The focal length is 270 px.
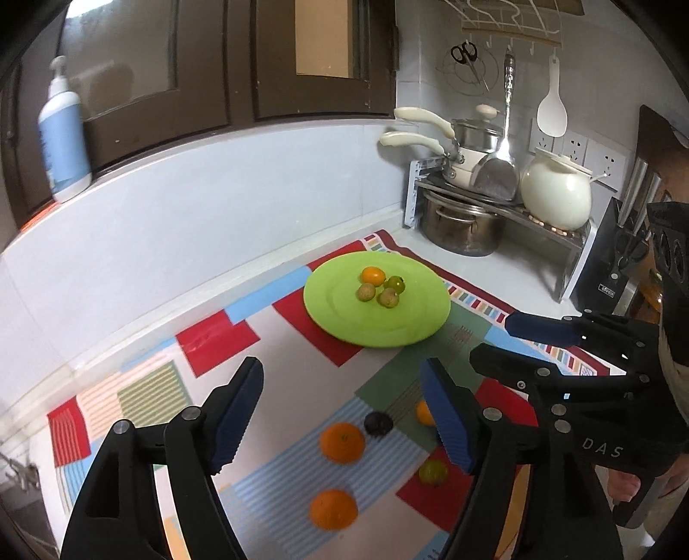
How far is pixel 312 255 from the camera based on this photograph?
0.450 metres

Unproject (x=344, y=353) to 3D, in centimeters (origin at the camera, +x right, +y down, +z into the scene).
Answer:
(0.4, 7.6, 32.6)

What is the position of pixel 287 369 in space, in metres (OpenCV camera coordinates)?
(-0.066, 0.094, 0.307)

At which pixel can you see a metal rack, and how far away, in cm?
[495, 202], 41.4 cm

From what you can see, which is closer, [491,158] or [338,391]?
[338,391]

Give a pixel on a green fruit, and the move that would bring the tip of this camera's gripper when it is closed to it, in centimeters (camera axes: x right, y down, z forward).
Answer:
(432, 471), offset (8.2, 12.5, 5.5)

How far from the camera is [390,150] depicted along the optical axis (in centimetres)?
47.5

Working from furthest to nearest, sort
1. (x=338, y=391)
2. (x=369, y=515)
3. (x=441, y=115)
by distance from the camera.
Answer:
1. (x=441, y=115)
2. (x=338, y=391)
3. (x=369, y=515)

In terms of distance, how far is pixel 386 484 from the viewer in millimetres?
197

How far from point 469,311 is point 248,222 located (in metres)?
0.359

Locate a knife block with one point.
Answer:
(593, 275)

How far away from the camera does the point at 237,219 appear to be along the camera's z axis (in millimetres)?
338

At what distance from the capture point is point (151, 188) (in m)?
0.232

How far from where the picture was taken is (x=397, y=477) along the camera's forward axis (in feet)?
0.667

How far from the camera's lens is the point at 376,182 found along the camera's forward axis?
0.499 metres

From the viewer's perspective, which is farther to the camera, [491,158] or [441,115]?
[441,115]

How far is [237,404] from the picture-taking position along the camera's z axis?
0.082 m

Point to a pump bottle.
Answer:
(64,133)

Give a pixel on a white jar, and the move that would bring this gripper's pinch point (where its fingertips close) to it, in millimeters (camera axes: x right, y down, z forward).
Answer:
(555, 196), offset (358, -194, 181)

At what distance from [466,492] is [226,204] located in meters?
0.435

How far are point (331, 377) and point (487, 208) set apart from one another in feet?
1.321

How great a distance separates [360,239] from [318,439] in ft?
1.230

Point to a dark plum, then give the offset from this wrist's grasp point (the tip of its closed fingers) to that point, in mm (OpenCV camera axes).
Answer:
(378,424), offset (35, 91, 98)
